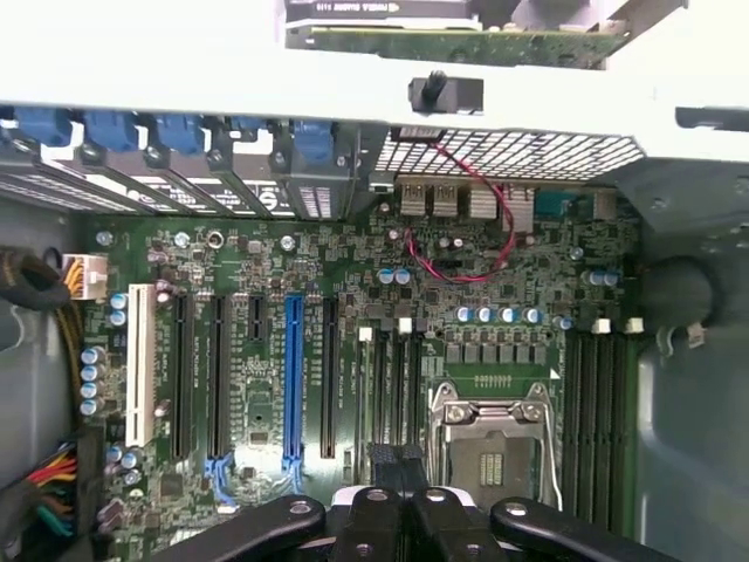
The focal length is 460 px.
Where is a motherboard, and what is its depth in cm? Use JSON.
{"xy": [306, 345], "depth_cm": 26.4}
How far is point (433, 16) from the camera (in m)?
0.205
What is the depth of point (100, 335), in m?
0.253
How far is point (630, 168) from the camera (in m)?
0.209
